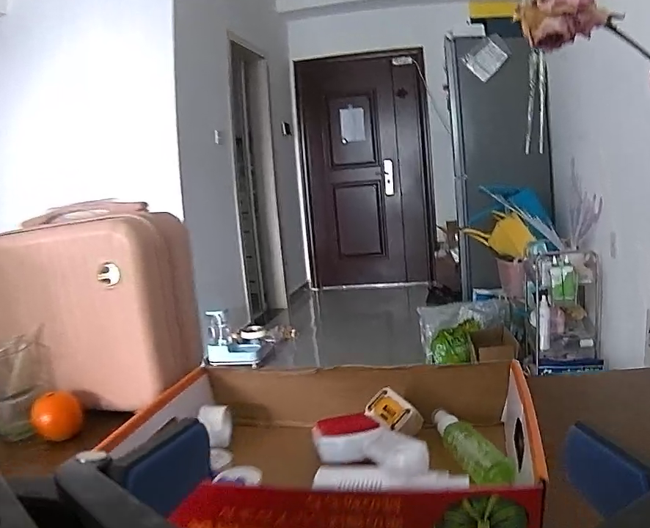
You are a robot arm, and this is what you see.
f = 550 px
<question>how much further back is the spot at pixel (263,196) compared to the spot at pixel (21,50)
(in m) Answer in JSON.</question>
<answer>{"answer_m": 1.26}</answer>
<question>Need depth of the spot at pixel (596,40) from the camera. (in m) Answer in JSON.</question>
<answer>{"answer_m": 1.72}</answer>
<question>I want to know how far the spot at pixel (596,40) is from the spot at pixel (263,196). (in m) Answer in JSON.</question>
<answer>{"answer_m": 2.94}</answer>
